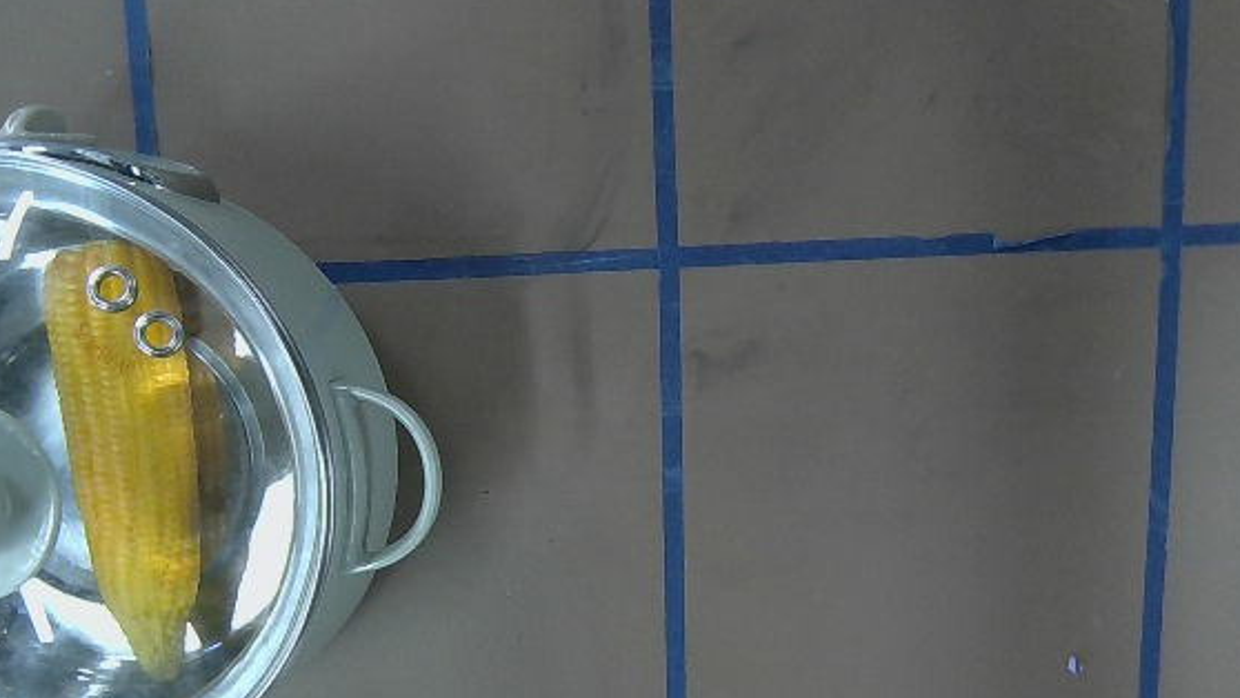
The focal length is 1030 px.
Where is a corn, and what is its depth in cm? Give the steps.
Location: (127, 416)
Edges: (101, 243), (173, 677)
Span in pixels = √((173 - 101)² + (677 - 243)²) = 440 px
True span ≈ 17.7 cm
Distance = focal length · true span / span in pixels = 1030 · 17.7 / 440 = 41.4 cm
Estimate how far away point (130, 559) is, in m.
0.422
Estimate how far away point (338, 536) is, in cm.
38.0
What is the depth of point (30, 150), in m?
0.366
